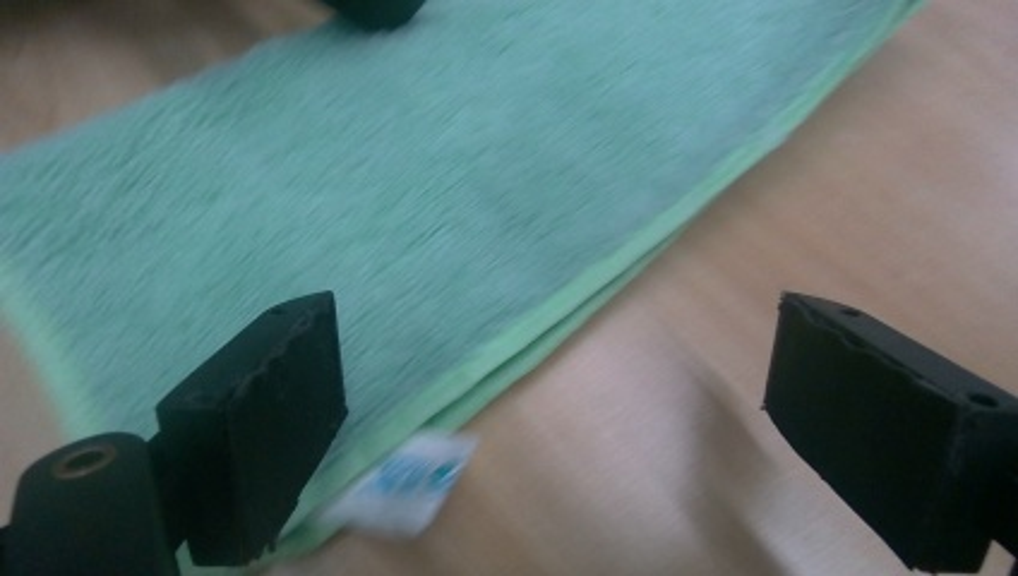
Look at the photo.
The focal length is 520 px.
What is the longest measurement of the small white care tag @ [390, 505] in cm? Just the number.
=> 2.9
I'm about to grab the small white care tag @ [390, 505]. How wide is it in cm? Just the number.
=> 1.5
